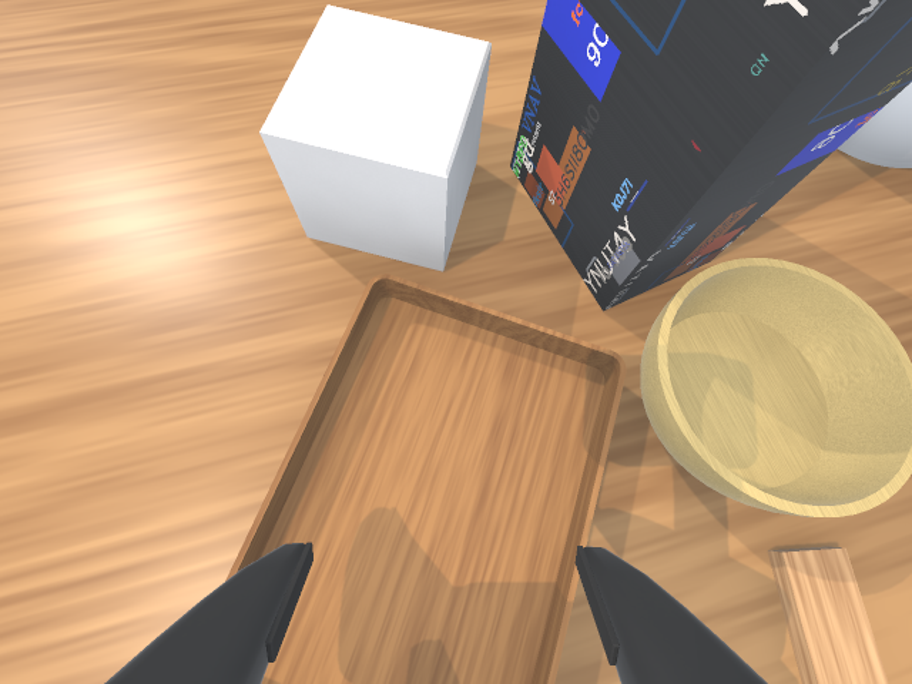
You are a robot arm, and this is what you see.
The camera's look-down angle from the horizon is 70°.
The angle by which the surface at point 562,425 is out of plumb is 90°.
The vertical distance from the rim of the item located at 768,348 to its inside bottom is 2.4 centimetres.
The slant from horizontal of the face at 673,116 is 90°.
